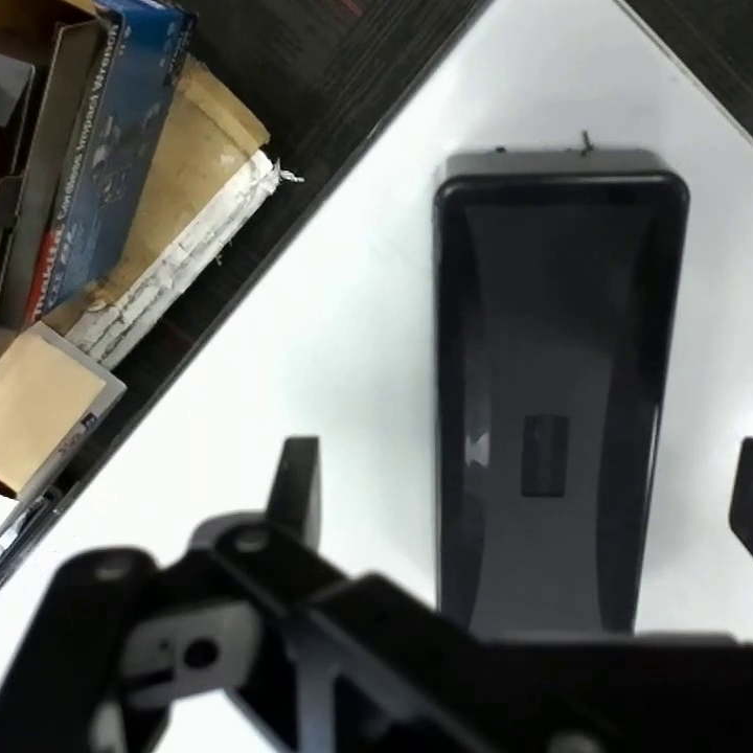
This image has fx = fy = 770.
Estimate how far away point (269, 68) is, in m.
1.07
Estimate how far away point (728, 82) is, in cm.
108.3
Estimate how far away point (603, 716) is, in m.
0.08
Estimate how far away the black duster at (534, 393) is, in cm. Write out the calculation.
Physical size ≈ 4.8 cm
Edge pixels: (436, 393), (663, 393)
Apparent size = 663 - 436 = 227 px
Depth = focal length · physical size / apparent size = 770 · 4.8 / 227 = 16.3 cm
